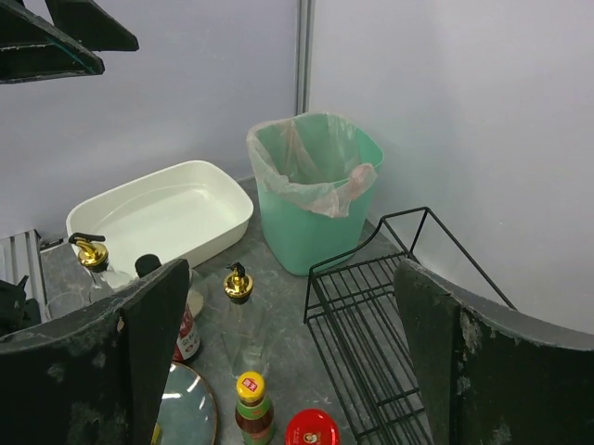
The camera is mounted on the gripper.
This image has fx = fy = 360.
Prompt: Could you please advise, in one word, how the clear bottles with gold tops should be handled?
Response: Gently

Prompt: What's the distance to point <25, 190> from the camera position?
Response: approx. 0.781 m

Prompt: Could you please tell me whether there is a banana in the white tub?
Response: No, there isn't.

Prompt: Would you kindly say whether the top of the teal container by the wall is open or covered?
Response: It's open.

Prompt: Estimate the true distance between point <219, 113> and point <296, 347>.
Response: approx. 0.596 m

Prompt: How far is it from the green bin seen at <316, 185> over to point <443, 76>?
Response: approx. 0.296 m

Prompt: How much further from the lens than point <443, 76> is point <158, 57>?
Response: approx. 0.139 m

